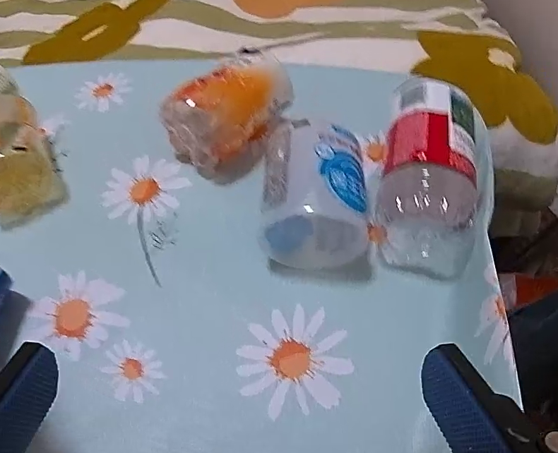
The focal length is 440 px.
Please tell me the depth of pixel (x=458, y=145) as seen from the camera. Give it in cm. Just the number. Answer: 24.9
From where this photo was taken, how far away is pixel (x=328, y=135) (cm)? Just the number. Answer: 24.8
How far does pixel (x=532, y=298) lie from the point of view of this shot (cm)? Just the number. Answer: 63.0
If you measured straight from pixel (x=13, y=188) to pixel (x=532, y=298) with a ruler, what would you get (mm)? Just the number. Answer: 727
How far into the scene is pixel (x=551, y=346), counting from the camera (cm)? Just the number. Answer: 34.6
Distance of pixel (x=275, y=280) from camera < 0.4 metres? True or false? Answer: True.
